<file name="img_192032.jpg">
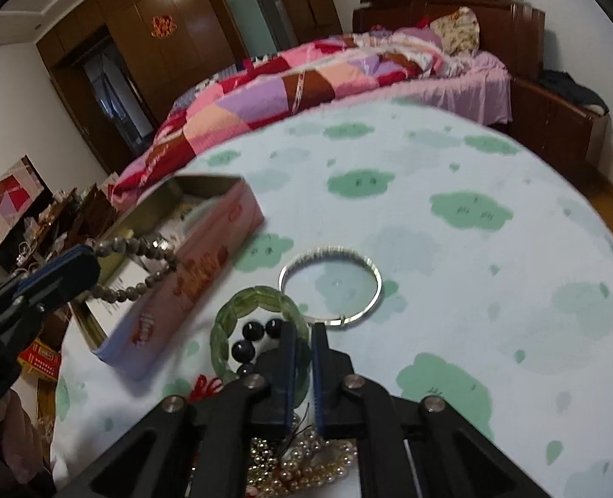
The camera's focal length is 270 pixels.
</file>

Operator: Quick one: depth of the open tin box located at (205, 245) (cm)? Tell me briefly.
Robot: About 20 centimeters from the camera.
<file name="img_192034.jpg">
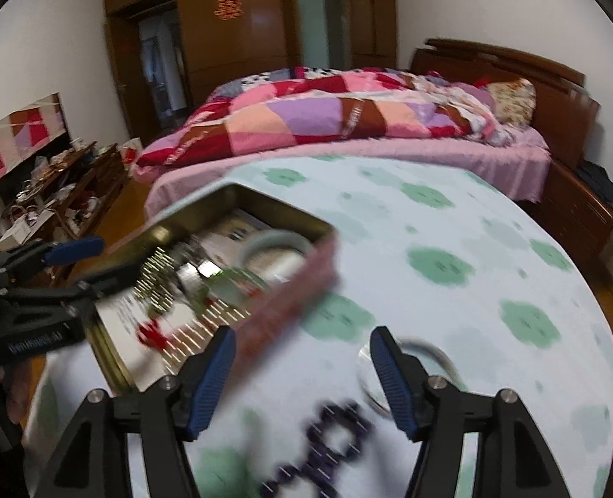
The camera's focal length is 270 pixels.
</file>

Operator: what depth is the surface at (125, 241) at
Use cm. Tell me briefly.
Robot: It's roughly 20 centimeters from the lens.
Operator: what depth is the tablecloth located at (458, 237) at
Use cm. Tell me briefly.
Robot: Looks like 25 centimeters.
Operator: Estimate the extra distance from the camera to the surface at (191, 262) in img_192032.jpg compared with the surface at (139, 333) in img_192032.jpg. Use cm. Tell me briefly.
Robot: 3 centimeters more distance.
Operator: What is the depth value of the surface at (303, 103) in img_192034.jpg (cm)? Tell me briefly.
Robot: It's about 85 centimeters away.
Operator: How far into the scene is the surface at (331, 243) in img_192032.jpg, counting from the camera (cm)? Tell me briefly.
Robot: It's roughly 20 centimeters from the lens.
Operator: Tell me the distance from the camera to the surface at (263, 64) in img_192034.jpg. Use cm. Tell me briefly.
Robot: It's about 255 centimeters away.
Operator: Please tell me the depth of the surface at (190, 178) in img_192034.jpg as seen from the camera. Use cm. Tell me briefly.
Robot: Maybe 78 centimeters.
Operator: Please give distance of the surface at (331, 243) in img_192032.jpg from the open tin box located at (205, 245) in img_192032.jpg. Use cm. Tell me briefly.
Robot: Close to 10 centimeters.
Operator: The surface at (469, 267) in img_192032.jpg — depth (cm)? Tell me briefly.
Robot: That's 15 centimeters.
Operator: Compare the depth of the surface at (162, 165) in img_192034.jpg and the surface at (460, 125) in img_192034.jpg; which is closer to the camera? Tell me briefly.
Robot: The surface at (162, 165) in img_192034.jpg is in front.
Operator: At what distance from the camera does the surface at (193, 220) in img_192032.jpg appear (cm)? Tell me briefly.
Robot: Maybe 27 centimeters.
